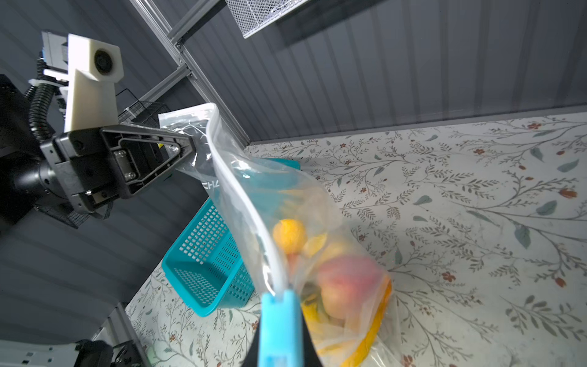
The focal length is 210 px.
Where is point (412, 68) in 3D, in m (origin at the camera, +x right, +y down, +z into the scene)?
(0.293, -0.233, 0.465)

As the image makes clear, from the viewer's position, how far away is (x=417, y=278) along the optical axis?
12.60 inches

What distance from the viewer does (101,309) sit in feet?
2.116

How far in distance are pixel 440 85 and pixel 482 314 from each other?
42.3 cm

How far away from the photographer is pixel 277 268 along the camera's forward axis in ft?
0.272

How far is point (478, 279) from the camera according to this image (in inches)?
11.24

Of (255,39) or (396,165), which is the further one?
(255,39)

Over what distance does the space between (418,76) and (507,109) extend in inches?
7.40

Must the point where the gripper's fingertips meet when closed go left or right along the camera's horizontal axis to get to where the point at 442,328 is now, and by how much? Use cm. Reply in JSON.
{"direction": "right", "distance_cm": 21.3}

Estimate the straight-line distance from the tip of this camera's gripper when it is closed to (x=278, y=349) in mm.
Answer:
34

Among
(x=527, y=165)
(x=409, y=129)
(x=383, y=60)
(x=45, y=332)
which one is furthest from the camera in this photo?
(x=45, y=332)

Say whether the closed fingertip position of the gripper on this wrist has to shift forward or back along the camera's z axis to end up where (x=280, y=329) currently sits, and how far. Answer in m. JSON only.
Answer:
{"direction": "back", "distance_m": 0.028}

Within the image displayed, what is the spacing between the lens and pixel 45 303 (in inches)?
22.03

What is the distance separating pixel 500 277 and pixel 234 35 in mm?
771

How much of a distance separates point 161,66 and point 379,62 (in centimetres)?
72.1

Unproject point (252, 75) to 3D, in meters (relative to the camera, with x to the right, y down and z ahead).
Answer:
(-0.103, -0.331, 0.705)

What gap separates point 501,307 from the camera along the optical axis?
0.258 metres

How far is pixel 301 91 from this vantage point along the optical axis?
0.660m

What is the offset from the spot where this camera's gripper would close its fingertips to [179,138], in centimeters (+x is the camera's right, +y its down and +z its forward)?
(-9.9, -8.7, 10.4)

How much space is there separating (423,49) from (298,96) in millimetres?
349

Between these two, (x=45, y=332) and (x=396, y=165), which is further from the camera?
(x=45, y=332)

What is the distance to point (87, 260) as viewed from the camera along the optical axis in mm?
618

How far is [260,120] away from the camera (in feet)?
2.855

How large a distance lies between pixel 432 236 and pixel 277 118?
62.0 cm

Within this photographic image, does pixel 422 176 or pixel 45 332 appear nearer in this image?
pixel 422 176

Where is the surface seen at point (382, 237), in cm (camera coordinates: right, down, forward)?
(18.7, 10.4, 38.6)

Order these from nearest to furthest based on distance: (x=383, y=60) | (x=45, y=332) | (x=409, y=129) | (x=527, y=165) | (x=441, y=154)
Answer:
(x=527, y=165)
(x=441, y=154)
(x=383, y=60)
(x=409, y=129)
(x=45, y=332)
